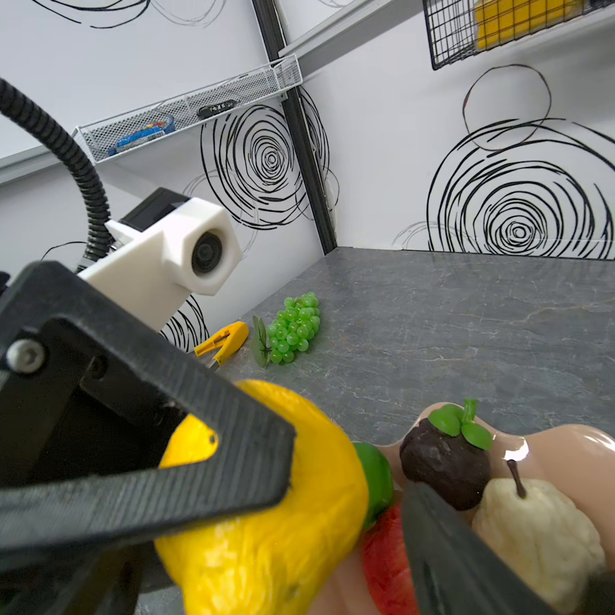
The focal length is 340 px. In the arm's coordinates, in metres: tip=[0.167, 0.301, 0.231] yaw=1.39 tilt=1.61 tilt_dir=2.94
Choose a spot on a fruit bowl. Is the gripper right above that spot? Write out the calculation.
Fruit bowl: pixel (573, 455)
Going straight down, the gripper lands at: (269, 502)
Gap right in the image ≈ 0.161 m
Gap up in the image ≈ 0.108 m
Image right, in the arm's axes = (cos(yaw), sin(yaw)) = (cos(1.39), sin(1.39)) = (0.180, 0.984)
Image up, in the arm's axes = (-sin(yaw), cos(yaw)) = (-0.984, 0.180)
Move = gap right * image right + gap up * image up = 0.161 * (0.180, 0.984) + 0.108 * (-0.984, 0.180) = (-0.077, 0.178) m
Target = tip + move = (0.167, 0.301) + (-0.077, 0.178) = (0.090, 0.479) m
Length of the move = sqrt((-0.077)^2 + 0.178^2) = 0.194 m
Lined up (within 0.02 m)? 0.194 >= 0.02, so no
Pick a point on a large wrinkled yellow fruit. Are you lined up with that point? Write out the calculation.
Large wrinkled yellow fruit: pixel (251, 565)
Going straight down, the gripper lands at: (269, 502)
Gap right in the image ≈ 0.001 m
Gap up in the image ≈ -0.024 m
Image right, in the arm's axes = (cos(yaw), sin(yaw)) = (cos(1.39), sin(1.39)) = (0.180, 0.984)
Image up, in the arm's axes = (-sin(yaw), cos(yaw)) = (-0.984, 0.180)
Move = gap right * image right + gap up * image up = 0.001 * (0.180, 0.984) + (-0.024) * (-0.984, 0.180) = (0.024, -0.003) m
Target = tip + move = (0.167, 0.301) + (0.024, -0.003) = (0.191, 0.298) m
Length of the move = sqrt(0.024^2 + (-0.003)^2) = 0.024 m
Lined up (within 0.02 m)? 0.024 >= 0.02, so no
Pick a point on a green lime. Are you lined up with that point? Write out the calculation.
Green lime: pixel (374, 464)
Going straight down, the gripper lands at: (269, 502)
Gap right in the image ≈ 0.031 m
Gap up in the image ≈ 0.108 m
Image right, in the arm's axes = (cos(yaw), sin(yaw)) = (cos(1.39), sin(1.39)) = (0.180, 0.984)
Image up, in the arm's axes = (-sin(yaw), cos(yaw)) = (-0.984, 0.180)
Move = gap right * image right + gap up * image up = 0.031 * (0.180, 0.984) + 0.108 * (-0.984, 0.180) = (-0.101, 0.050) m
Target = tip + move = (0.167, 0.301) + (-0.101, 0.050) = (0.066, 0.351) m
Length of the move = sqrt((-0.101)^2 + 0.050^2) = 0.113 m
Lined up (within 0.02 m)? 0.113 >= 0.02, so no
